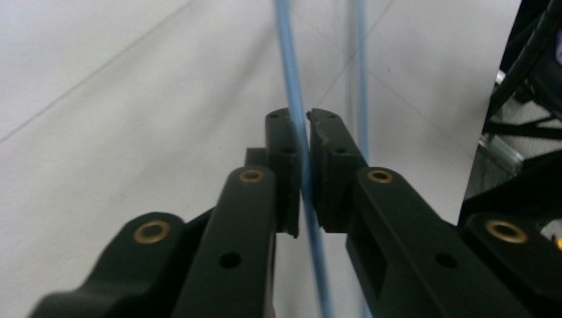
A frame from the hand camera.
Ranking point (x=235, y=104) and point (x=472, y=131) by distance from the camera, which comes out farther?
Point (x=472, y=131)
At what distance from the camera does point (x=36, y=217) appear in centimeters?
10.4 centimeters
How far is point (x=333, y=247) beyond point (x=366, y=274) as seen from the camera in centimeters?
6.4 centimeters
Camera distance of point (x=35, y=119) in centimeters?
11.5 centimeters
